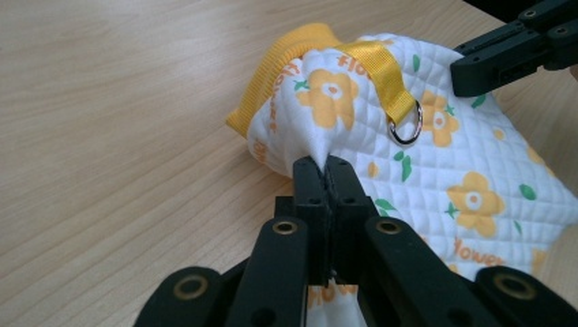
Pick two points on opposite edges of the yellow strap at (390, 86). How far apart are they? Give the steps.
True size: about 3.9 cm
Endpoints: (357, 42), (409, 111)
Size in pixels = sqrt((409 - 357)^2 + (111 - 42)^2) = 86 px
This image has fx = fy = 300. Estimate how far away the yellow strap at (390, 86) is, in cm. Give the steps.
Distance = focal length * true size / size in pixels = 300 * 3.9 / 86 = 13.6 cm
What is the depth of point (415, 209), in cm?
13.0
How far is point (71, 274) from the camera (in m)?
0.134
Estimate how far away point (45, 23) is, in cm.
23.0
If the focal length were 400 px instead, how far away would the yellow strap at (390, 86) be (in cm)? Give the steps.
Distance = focal length * true size / size in pixels = 400 * 3.9 / 86 = 18.1 cm
